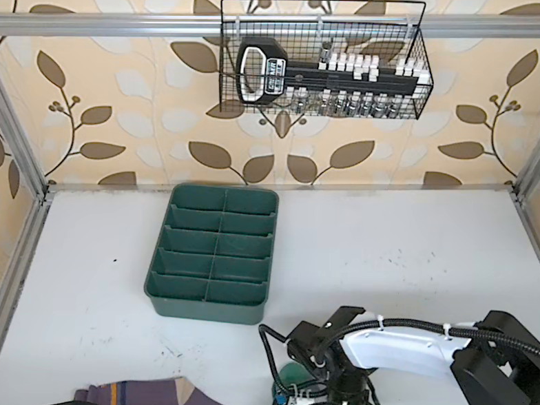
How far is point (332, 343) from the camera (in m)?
0.660
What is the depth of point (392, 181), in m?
1.245
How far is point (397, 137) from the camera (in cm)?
114.6
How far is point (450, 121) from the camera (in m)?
1.118
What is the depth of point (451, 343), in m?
0.538
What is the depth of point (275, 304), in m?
1.042
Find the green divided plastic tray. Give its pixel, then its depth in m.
(209, 264), 1.012 m
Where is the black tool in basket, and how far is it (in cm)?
(266, 73), 84.7 cm
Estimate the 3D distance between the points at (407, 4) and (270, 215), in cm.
47.3
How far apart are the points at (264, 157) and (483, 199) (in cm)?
52.6
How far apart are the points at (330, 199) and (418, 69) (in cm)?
42.9
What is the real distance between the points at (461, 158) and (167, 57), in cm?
70.5
